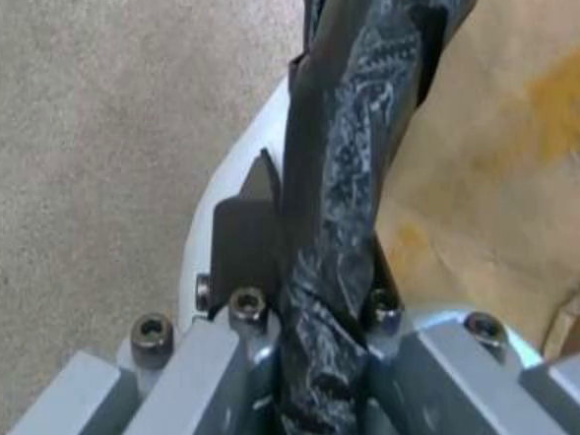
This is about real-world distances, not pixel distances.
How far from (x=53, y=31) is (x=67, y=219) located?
0.12 m

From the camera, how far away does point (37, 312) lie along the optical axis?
0.36 m

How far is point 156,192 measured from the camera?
0.43 metres

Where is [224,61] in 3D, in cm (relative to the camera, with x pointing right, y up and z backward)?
(-6.8, 12.1, -48.4)

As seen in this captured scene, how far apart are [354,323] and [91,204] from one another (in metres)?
0.35

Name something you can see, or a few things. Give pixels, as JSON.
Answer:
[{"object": "black bag", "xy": [358, 82]}]

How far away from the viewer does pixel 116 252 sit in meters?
0.40

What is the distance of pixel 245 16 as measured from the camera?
507 millimetres

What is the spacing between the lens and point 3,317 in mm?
344

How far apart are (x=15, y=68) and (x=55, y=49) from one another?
3.6 centimetres

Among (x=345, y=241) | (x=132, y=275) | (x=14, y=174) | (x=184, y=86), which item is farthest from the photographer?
(x=184, y=86)

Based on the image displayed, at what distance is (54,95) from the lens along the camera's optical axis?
0.38 meters

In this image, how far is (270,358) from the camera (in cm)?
9.5

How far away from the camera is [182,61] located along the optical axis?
0.46m

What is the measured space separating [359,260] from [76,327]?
341 millimetres

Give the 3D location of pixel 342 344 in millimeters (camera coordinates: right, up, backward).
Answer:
(10, -18, -93)

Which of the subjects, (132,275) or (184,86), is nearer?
(132,275)

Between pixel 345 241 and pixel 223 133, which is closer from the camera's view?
pixel 345 241
